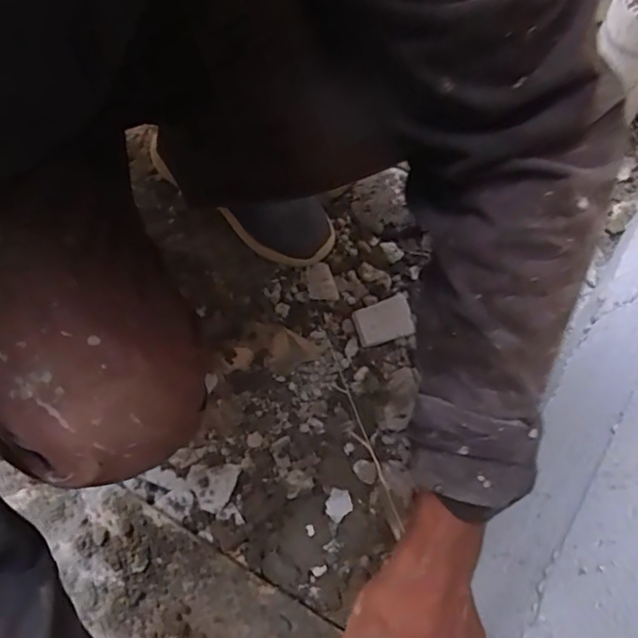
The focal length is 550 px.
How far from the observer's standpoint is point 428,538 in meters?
0.323

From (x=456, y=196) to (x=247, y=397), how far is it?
0.472 metres

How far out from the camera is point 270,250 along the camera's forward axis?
752 mm

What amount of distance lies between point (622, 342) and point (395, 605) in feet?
1.181

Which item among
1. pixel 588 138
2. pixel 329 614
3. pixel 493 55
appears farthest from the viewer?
pixel 329 614

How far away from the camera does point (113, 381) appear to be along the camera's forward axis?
1.116 feet

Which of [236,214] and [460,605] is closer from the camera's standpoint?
[460,605]

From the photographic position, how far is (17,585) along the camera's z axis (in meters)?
0.322

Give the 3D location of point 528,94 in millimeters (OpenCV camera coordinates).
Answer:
(90, -97, 236)

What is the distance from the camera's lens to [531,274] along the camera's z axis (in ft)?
0.886

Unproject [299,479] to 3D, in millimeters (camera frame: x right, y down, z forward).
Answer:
(-24, 198, 674)

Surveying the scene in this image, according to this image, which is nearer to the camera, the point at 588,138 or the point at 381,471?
the point at 588,138

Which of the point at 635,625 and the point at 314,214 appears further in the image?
the point at 314,214

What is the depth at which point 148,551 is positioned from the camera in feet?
1.995

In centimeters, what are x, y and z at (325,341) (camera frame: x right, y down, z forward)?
(0.8, 3.0, 72.6)

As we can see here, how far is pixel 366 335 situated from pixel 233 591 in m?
0.336

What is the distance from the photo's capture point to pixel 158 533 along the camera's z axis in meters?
0.613

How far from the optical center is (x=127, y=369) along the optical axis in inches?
13.56

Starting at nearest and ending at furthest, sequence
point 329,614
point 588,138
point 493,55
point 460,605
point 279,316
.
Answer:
1. point 493,55
2. point 588,138
3. point 460,605
4. point 329,614
5. point 279,316

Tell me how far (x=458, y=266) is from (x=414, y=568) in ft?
0.598

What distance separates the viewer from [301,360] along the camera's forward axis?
2.336ft

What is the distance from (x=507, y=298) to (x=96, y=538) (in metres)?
0.541

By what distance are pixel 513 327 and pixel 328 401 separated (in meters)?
0.440
